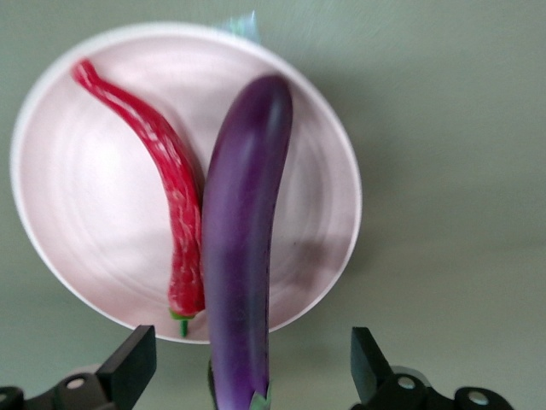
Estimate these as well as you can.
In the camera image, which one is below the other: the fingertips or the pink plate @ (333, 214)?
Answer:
the fingertips
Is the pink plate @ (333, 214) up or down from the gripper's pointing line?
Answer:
up
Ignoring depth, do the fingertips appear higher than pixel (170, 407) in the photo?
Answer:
yes
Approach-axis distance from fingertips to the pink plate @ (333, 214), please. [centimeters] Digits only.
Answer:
4.3
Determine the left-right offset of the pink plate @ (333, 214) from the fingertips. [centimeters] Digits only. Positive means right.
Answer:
4.5
